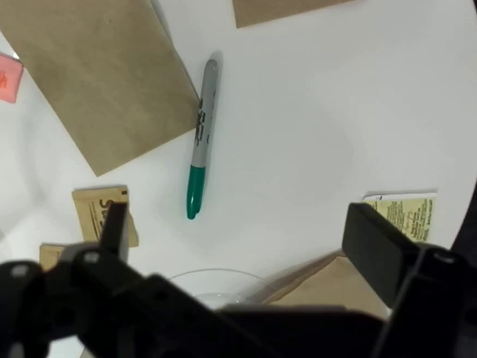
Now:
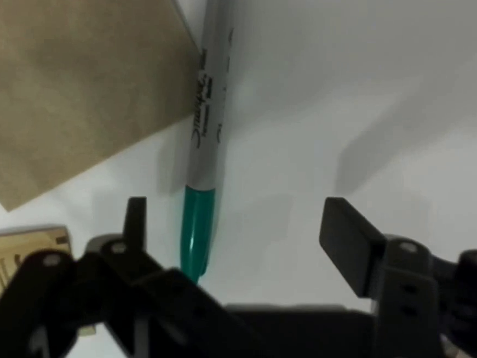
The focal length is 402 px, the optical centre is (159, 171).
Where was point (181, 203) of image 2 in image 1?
[187, 174]
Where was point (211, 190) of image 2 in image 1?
[203, 167]
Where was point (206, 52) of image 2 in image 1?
[202, 100]
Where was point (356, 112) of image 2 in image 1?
[278, 129]
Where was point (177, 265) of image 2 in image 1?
[184, 207]
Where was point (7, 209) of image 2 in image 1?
[97, 175]
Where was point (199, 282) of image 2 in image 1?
[196, 218]
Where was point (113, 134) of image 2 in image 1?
[154, 138]
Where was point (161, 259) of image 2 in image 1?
[176, 204]
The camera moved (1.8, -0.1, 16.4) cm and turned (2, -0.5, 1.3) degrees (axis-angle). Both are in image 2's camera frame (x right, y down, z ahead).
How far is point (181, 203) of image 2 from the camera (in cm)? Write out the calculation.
In image 1: (187, 174)
Lens distortion: small
With the camera's turn undone = (187, 174) rotated by (-2, 0.5, -1.3) degrees = (191, 187)
Shift in y = 187 − 203 = -16 px
Pixels from centre = 187 − 171 = 16 px
Depth = (focal length × move down − pixels from centre × move ahead) ÷ shift = (402 × (-0.1) − 16 × 16.4) ÷ (-16) = (-40.2 − 262.4) ÷ (-16) = -302.6 ÷ (-16) = 18.9 cm
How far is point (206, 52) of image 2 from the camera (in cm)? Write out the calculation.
In image 1: (202, 100)
Lens distortion: small
With the camera's turn undone = (202, 100) rotated by (-2, 0.5, -1.3) degrees = (204, 113)
Shift in y = 113 − 52 = 61 px
Pixels from centre = 113 − 171 = -58 px
Depth = (focal length × move down − pixels from centre × move ahead) ÷ shift = (402 × (-0.1) − (-58) × 16.4) ÷ 61 = (-40.2 − (-951.2)) ÷ 61 = 911 ÷ 61 = 14.9 cm
